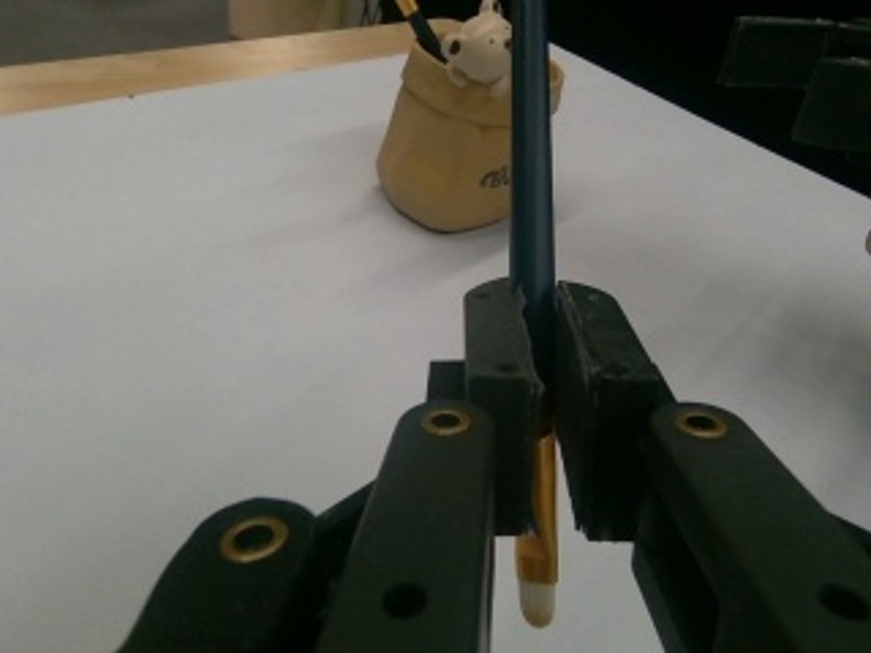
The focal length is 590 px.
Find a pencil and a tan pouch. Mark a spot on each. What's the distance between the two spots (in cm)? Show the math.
Pencil: pixel (425, 36), depth: about 26.5 cm
Tan pouch: pixel (445, 148), depth: about 27.2 cm
Offset in the image plane: about 4.9 cm
Depth offset = 27.2 - 26.5 = 0.7 cm
Straight-line distance = sqrt(offset in the image plane^2 + depth offset^2) = sqrt(4.9^2 + 0.7^2) = 4.9 cm
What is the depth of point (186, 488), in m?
0.175
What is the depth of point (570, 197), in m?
0.361
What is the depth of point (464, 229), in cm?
30.3
